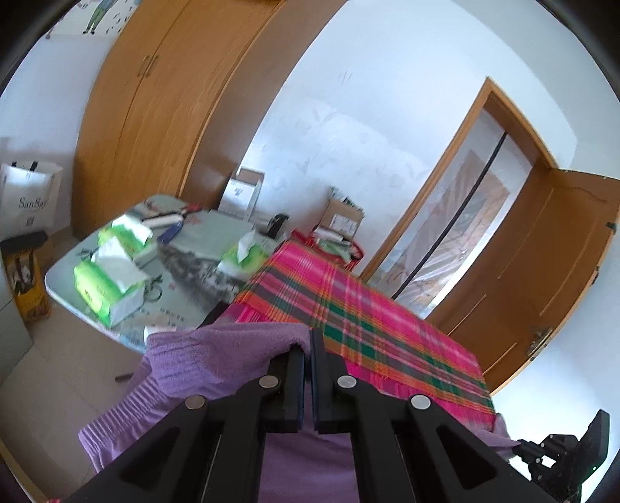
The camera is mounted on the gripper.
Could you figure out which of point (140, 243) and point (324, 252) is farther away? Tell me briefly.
point (324, 252)
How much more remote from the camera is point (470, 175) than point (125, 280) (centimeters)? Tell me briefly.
by 97.7 centimetres
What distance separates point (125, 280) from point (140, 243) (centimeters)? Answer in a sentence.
The distance is about 12.6 centimetres.
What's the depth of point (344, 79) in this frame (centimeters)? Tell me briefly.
Roughly 94.4 centimetres.
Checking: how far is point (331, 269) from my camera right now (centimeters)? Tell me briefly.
About 61.6 centimetres from the camera.
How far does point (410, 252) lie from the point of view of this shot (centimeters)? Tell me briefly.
Estimated at 165.3 centimetres.
